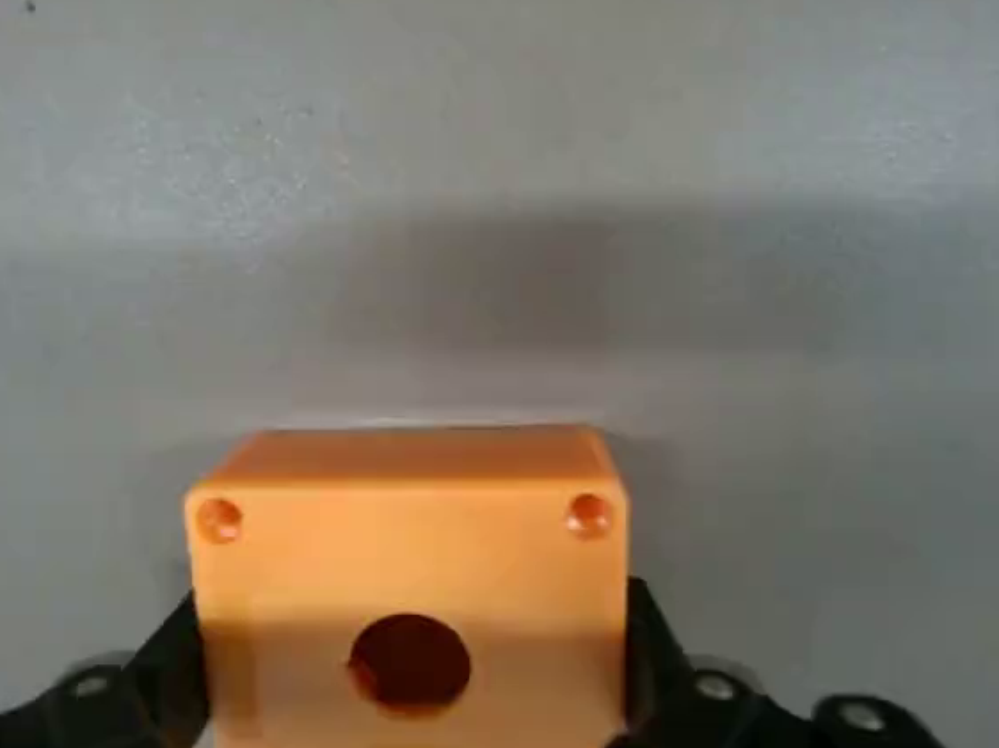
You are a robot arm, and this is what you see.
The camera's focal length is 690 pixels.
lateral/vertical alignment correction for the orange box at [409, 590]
Left 0.1 centimeters and up 1.7 centimeters.

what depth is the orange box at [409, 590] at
11.8 centimeters.

